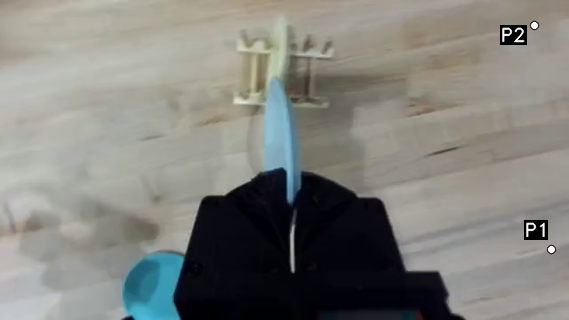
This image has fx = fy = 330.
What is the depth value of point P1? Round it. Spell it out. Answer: Nineteen inches
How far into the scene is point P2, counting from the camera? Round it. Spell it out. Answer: Eighteen inches
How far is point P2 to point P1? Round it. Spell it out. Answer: Thirteen inches
